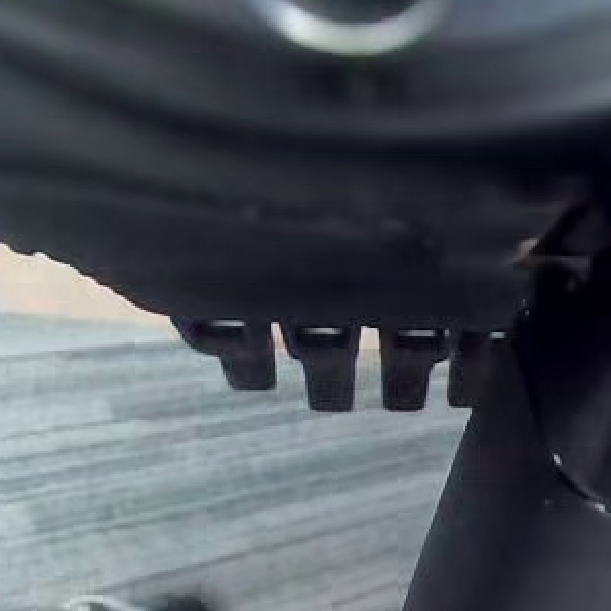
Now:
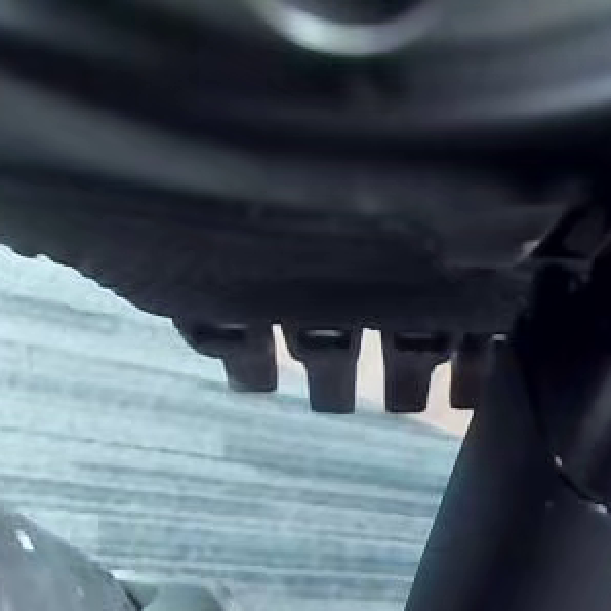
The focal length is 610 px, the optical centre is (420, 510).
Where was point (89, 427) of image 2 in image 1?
out of view
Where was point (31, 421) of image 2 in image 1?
out of view
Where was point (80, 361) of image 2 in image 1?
out of view
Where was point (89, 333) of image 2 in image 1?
out of view
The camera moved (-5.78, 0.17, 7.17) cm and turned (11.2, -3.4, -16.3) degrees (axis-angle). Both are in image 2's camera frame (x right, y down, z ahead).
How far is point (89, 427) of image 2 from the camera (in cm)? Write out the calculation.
Same point in image 1: out of view, so can't triangulate
Depth by eye ~ 43.3 cm
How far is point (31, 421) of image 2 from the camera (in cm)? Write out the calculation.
Same point in image 1: out of view, so can't triangulate
Depth by eye ~ 41.9 cm
